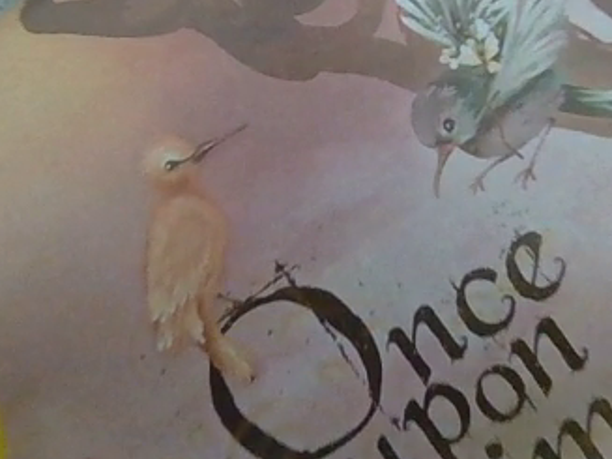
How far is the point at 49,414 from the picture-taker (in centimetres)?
11.4

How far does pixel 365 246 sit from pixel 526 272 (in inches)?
1.00

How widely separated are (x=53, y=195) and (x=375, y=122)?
4.9 cm

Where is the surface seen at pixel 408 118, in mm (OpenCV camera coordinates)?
(16, -17, 110)

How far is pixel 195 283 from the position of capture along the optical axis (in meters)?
0.11

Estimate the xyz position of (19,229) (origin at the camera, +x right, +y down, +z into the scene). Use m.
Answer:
(-0.042, 0.000, 0.111)

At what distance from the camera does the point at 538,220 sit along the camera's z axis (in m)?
0.11

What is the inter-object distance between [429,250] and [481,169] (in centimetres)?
1.5

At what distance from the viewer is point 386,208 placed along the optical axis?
11.2 cm

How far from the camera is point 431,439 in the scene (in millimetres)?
117

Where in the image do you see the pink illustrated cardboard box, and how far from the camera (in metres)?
(349, 167), 0.111 metres

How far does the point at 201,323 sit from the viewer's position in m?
0.11

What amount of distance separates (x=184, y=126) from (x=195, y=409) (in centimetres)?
4.3

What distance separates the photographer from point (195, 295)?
11.3 cm

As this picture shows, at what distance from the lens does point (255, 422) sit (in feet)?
0.38
